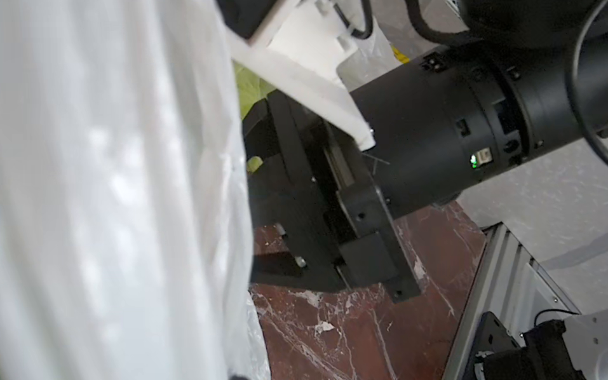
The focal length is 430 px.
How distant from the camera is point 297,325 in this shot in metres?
0.483

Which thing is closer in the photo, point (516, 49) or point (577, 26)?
point (577, 26)

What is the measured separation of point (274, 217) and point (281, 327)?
0.321 meters

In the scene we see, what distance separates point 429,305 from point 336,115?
53.2 cm

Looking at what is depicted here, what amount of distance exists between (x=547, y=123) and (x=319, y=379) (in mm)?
368

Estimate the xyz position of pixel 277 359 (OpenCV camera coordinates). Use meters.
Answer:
(-0.032, 0.159, 0.447)

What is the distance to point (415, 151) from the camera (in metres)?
0.177

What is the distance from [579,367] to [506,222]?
0.389 meters

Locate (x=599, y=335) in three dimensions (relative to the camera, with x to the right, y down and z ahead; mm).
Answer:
(278, 130, 490)

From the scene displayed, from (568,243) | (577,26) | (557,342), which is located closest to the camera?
(577,26)

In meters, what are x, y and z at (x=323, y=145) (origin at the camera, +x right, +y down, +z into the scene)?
(0.006, -0.017, 0.172)

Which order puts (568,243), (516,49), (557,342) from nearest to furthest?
(516,49)
(557,342)
(568,243)

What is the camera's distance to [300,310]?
19.49 inches

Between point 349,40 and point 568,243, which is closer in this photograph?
point 349,40

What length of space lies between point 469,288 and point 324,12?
0.643 metres

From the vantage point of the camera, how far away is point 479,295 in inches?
28.03

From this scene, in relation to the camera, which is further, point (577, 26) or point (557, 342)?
point (557, 342)

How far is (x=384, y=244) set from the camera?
0.541 ft

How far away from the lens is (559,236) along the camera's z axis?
33.04 inches

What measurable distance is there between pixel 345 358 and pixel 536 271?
502 mm

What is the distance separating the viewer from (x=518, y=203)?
33.20 inches

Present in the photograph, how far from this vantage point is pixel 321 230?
0.178 meters

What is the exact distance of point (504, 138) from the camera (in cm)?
17.8
